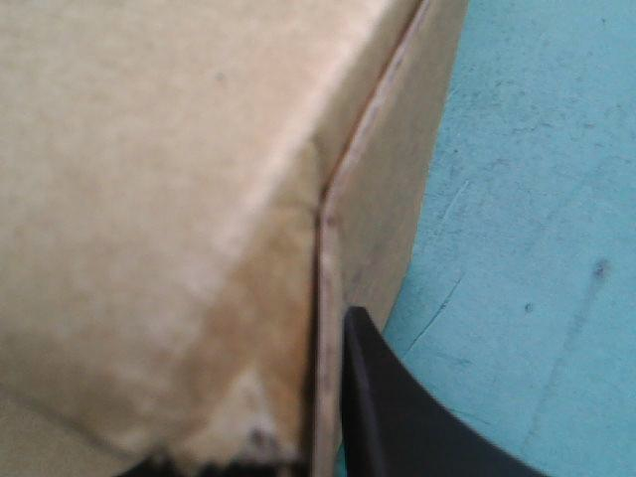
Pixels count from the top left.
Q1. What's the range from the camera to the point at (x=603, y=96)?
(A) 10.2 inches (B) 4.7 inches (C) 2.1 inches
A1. A

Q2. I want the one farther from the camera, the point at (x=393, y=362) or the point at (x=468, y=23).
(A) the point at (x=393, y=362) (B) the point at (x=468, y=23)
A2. B

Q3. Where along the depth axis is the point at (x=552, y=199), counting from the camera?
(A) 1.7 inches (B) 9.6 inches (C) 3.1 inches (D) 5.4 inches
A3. B

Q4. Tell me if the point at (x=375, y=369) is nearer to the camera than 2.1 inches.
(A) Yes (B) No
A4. B

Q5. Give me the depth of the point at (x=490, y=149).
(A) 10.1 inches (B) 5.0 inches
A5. A

